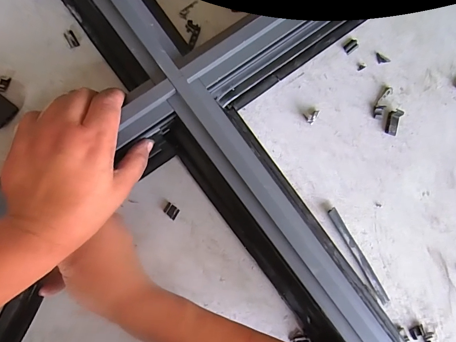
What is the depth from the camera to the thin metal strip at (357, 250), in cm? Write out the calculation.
Opposite edges: (330, 209), (386, 303)
True size parallel to the image plane ≈ 13.0 cm
Size in the image = √((386 - 330)² + (303 - 209)²) = 109 px
Focal length ≈ 310 px
Depth = focal length · true size / size in the image = 310 · 13.0 / 109 = 37.0 cm
